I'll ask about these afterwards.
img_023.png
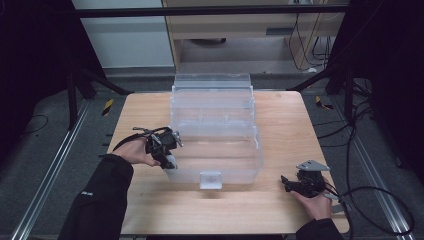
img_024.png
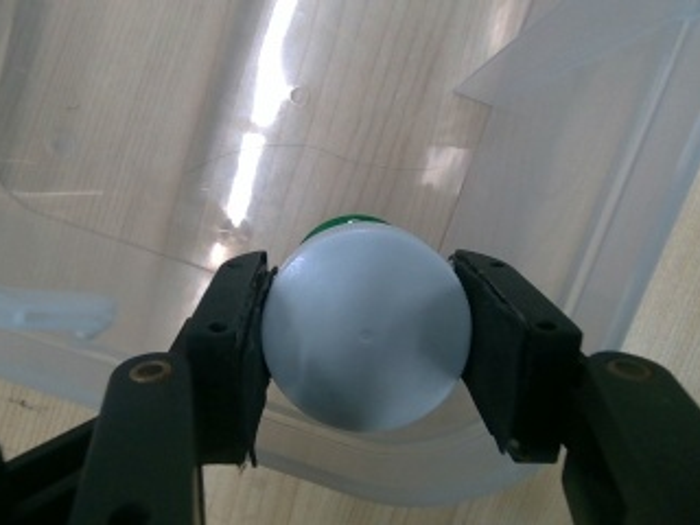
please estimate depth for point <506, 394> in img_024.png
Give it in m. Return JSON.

{"result_m": 0.080}

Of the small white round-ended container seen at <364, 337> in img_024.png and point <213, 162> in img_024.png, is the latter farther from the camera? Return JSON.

{"result": true}

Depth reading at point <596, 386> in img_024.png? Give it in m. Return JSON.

{"result_m": 0.068}

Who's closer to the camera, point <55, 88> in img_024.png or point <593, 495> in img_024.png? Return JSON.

{"result": "point <593, 495> in img_024.png"}

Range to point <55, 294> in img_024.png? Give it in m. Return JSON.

{"result_m": 0.175}

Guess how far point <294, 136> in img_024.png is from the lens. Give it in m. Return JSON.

{"result_m": 0.172}

